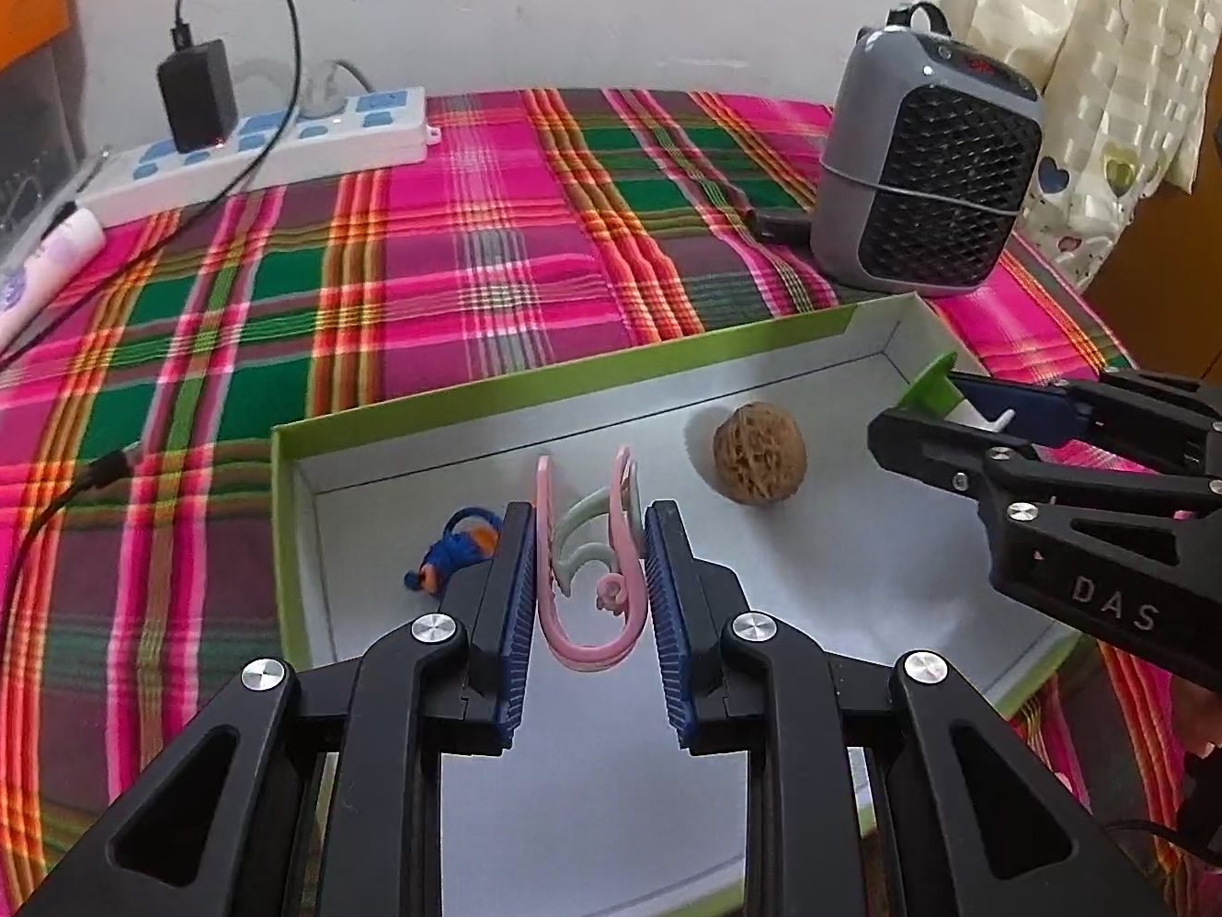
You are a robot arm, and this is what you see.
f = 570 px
Q1. In a nearest-first ordering of the white power strip and the walnut by distance from the camera, would placing the walnut second be correct or wrong?
A1. Wrong.

Q2. Is the white power strip's pixel x-coordinate less than half the image width?
A2. Yes.

Q3. If every pixel's x is replaced by image width minus x, does the walnut then sit to the right or left of the white power strip?
A3. Left.

Q4. If both were the same real size, which would look bigger in the photo: the walnut or the white power strip?
A4. The walnut.

